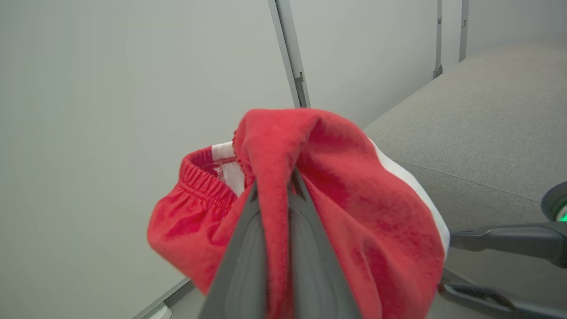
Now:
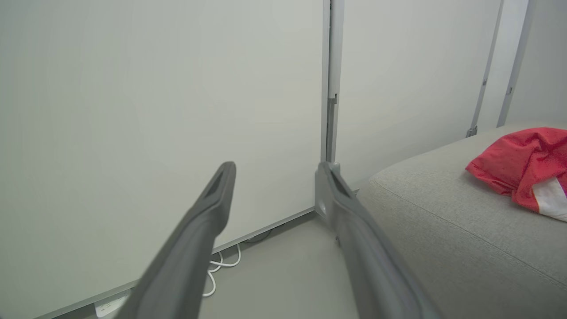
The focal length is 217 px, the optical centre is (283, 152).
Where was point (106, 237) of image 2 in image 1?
[124, 263]
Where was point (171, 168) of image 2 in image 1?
[163, 184]
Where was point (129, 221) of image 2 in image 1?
[140, 243]
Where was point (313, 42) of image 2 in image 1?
[264, 26]
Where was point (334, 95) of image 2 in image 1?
[299, 74]
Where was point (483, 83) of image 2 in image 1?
[438, 22]
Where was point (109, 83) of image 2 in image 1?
[78, 122]
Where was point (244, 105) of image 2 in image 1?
[215, 105]
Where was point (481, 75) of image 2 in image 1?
[435, 15]
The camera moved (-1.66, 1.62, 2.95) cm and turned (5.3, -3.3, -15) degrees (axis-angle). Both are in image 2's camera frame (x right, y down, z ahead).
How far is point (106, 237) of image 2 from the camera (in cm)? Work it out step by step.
In image 1: (124, 263)
Lens distortion: too large to triangulate
Depth ≈ 52.9 cm
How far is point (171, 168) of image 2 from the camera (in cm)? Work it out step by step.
In image 1: (163, 184)
Lens distortion: small
Corrected for the turn = (163, 184) rotated by (-5.3, 3.3, 15) degrees = (171, 173)
Disparity in y = 173 − 168 = 5 px, too small to triangulate
Depth ≈ 55.7 cm
